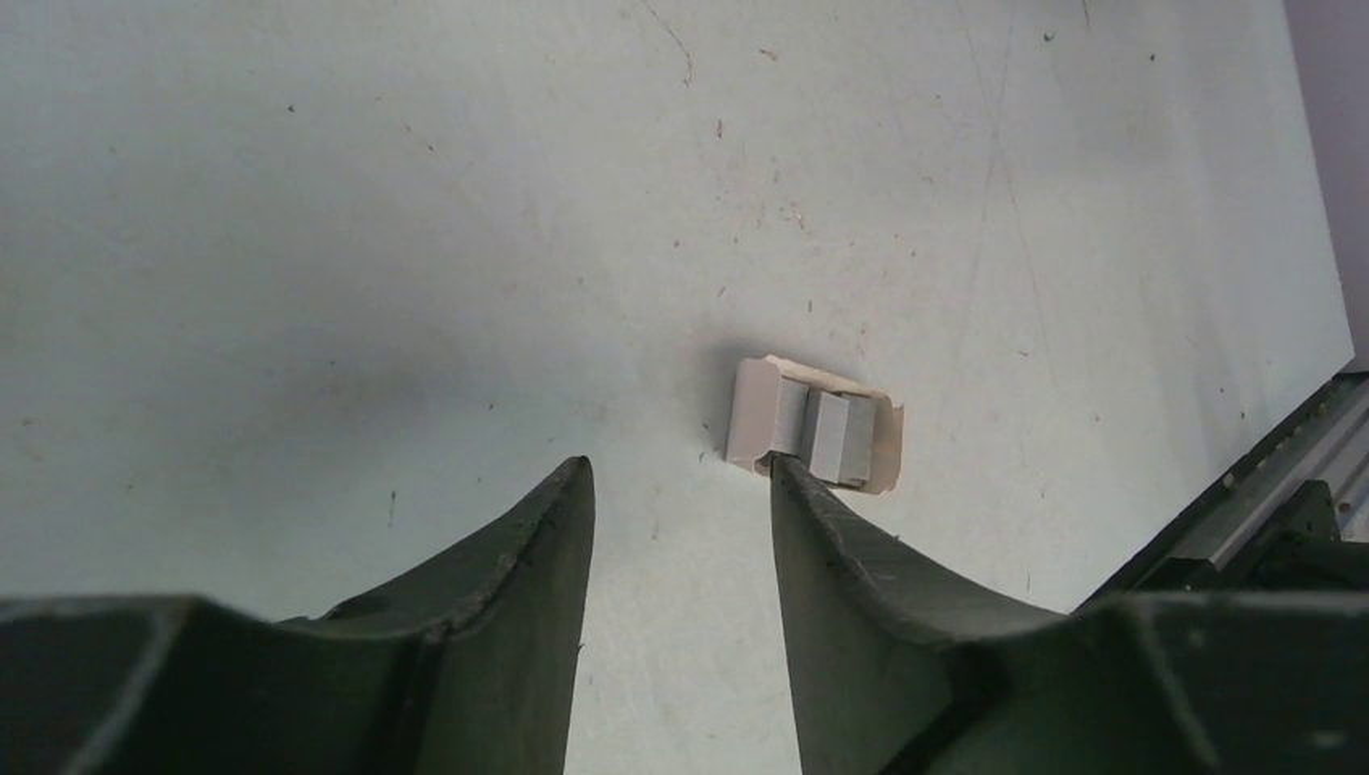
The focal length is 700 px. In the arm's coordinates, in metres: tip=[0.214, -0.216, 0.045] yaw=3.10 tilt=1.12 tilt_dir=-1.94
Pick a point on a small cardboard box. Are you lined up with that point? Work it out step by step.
Small cardboard box: pixel (767, 370)
Going straight down, the gripper lands at: (599, 475)
Offset right in the image ≈ 0.044 m
Offset up in the image ≈ 0.030 m
Image right, in the arm's axes = (cos(yaw), sin(yaw)) = (cos(3.10), sin(3.10)) = (-0.999, 0.042)
Image up, in the arm's axes = (-sin(yaw), cos(yaw)) = (-0.042, -0.999)
Move = offset right × image right + offset up × image up = 0.044 × (-0.999, 0.042) + 0.030 × (-0.042, -0.999) = (-0.045, -0.028) m
New position = tip + move = (0.214, -0.216) + (-0.045, -0.028) = (0.169, -0.244) m
Length of the move = √((-0.045)² + (-0.028)²) = 0.053 m
Lined up (within 0.02 m)? 0.053 ≥ 0.02, so no
